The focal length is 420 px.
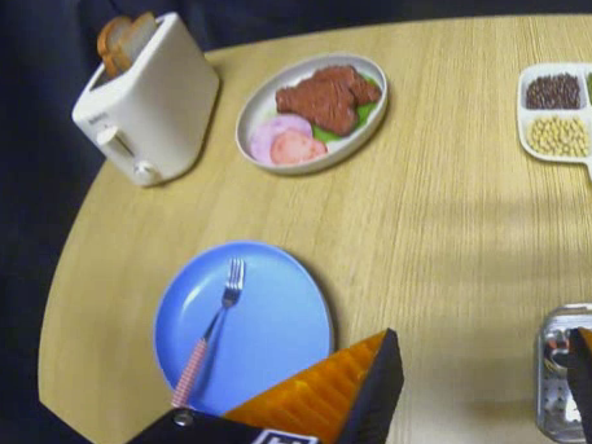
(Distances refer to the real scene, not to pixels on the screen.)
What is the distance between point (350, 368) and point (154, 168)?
0.476 meters

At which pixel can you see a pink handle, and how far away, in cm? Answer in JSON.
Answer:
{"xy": [191, 373], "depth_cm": 36.0}

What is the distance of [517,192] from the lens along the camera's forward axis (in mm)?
342

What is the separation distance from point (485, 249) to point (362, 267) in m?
0.112

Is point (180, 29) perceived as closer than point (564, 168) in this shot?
No

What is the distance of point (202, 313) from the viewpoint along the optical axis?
0.419 metres

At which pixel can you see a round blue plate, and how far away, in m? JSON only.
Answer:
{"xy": [273, 321], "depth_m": 0.383}

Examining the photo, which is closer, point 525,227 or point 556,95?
point 525,227

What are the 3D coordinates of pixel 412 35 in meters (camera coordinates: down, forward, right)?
(-0.306, 0.538, 0.149)

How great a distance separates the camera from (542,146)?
338mm

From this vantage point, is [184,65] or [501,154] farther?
[184,65]

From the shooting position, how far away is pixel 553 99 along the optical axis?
1.172ft

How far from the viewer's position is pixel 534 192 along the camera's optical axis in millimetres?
334

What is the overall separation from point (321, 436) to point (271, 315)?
30.0 cm

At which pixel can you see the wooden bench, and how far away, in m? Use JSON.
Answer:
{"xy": [447, 202], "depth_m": 0.372}

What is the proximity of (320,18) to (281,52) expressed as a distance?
148 millimetres

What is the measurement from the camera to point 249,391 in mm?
357

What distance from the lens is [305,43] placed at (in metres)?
0.632

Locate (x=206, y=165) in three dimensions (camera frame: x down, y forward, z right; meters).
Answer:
(-0.080, 0.559, -0.124)

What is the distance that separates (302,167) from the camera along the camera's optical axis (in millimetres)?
453
